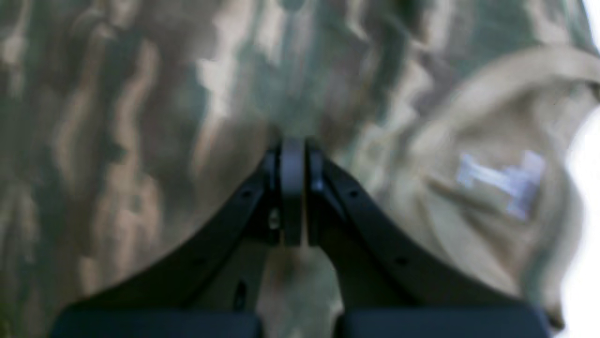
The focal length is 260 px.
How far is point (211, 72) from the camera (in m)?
0.152
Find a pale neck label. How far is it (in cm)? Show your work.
Position in the image: (499, 180)
Edges: (460, 163), (538, 189)
Span in the image = √((538 - 460)² + (189 - 163)²) = 82 px
Physical span ≈ 5.3 cm
Depth = focal length · physical span / span in the image = 260 · 5.3 / 82 = 16.8 cm
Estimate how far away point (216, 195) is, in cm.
15.4
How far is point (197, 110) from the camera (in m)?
0.153
